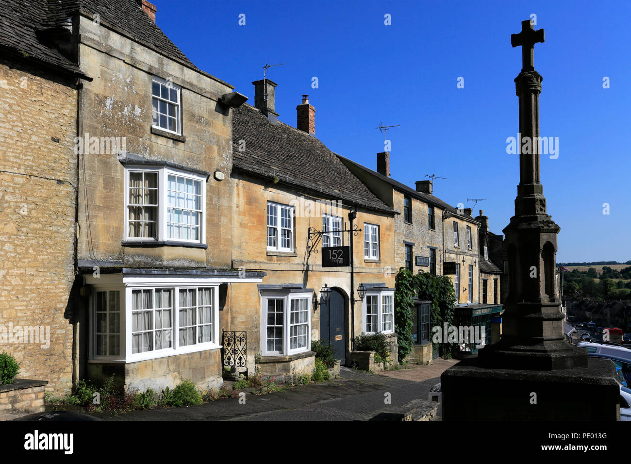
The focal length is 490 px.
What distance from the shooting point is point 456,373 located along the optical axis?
21.2 ft

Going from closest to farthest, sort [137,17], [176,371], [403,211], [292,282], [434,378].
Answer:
[176,371] < [137,17] < [292,282] < [434,378] < [403,211]

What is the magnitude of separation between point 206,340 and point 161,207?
382 centimetres

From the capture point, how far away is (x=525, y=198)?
7141 millimetres

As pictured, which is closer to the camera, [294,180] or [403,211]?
[294,180]

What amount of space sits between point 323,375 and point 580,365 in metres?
11.3

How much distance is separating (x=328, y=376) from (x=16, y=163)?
38.1ft

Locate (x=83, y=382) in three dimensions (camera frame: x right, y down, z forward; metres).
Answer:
(-5.09, 3.29, 10.84)

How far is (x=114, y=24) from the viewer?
12508mm

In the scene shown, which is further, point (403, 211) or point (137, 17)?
point (403, 211)

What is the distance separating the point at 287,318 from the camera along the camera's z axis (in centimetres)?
1606

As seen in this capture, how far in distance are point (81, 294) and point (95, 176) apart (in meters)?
2.66

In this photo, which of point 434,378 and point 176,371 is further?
point 434,378

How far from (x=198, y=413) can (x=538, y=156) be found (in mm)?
8595

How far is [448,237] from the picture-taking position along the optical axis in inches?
1233

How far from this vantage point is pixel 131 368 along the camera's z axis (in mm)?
10859

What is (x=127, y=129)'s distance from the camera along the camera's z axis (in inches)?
472

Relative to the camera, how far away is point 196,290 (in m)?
12.9

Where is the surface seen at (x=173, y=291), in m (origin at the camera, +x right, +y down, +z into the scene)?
(-3.51, 1.48, 12.21)

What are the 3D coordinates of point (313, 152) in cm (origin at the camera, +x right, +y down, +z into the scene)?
(-8, -382, 2362)

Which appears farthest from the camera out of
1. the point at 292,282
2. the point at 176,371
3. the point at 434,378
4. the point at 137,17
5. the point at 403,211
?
the point at 403,211

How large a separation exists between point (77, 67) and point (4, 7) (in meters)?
2.33

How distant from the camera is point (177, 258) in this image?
41.6ft
